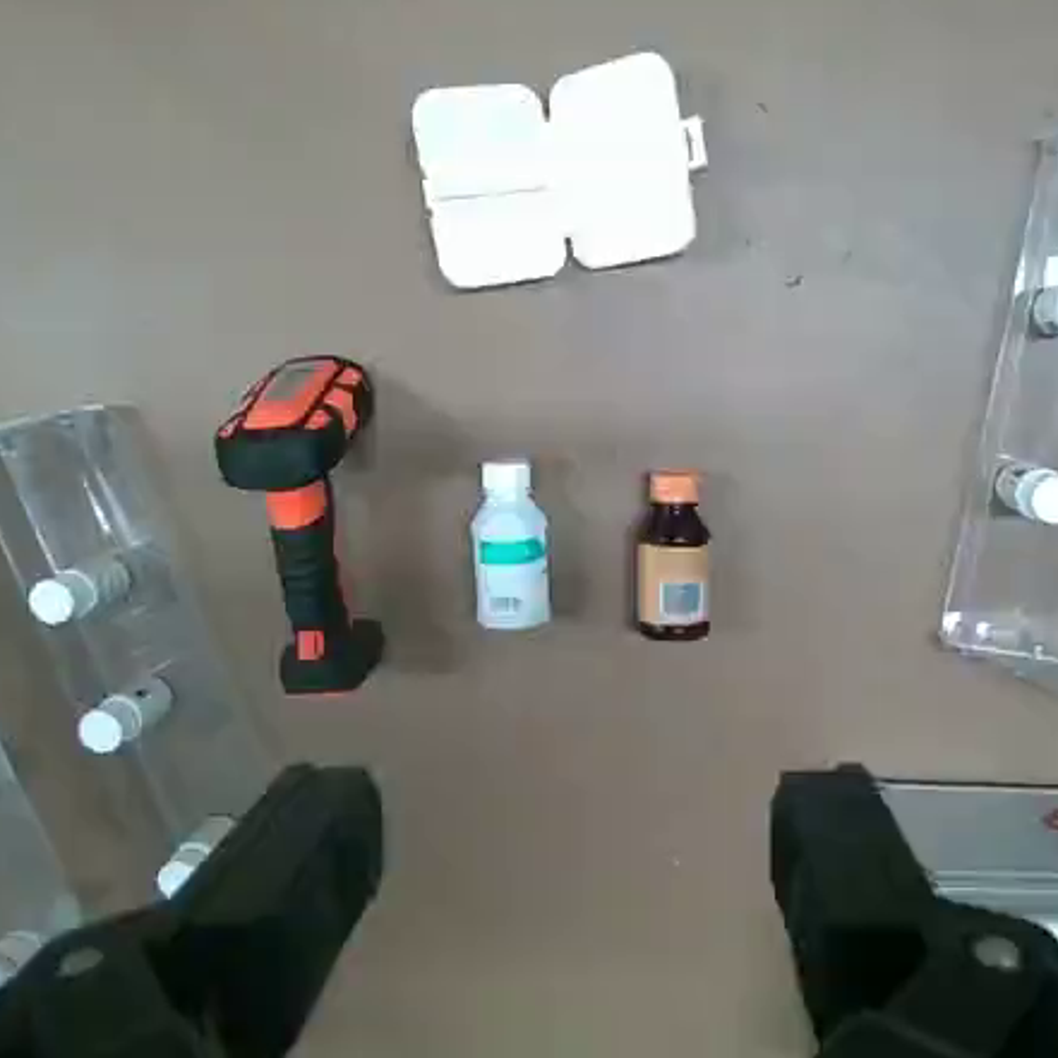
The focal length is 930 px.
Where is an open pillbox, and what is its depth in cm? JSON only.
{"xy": [557, 173], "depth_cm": 53.6}
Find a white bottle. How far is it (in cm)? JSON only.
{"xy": [509, 550], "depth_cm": 54.8}
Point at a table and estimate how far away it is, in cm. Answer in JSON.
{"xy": [581, 728], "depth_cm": 61.0}
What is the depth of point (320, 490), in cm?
52.0
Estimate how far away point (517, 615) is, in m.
0.553
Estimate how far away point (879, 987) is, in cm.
10.0
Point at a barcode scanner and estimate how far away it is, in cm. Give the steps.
Pixel: (303, 526)
Opposite edges: (291, 361), (304, 692)
Size in pixels = √((304 − 291)² + (692 − 361)²) = 331 px
Real size ≈ 19.6 cm
Depth = focal length × real size ÷ size in pixels = 930 × 19.6 ÷ 331 = 55.1 cm
